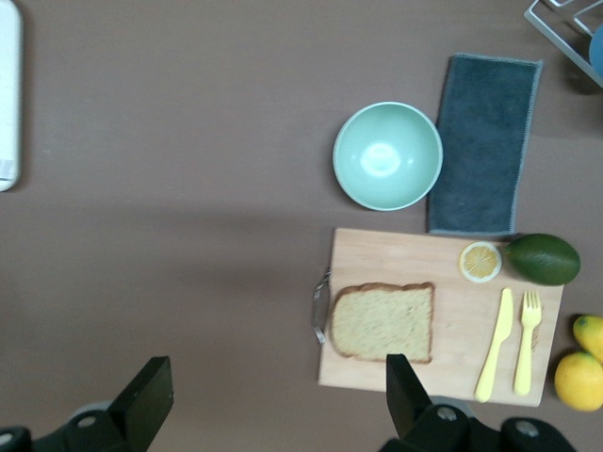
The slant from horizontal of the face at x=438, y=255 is 0°.
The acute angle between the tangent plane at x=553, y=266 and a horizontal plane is 10°.
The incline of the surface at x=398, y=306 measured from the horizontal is 10°.
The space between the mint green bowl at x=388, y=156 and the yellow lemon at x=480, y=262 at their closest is 0.105 metres.
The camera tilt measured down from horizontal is 82°.
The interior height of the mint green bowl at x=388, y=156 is 0.037 metres.
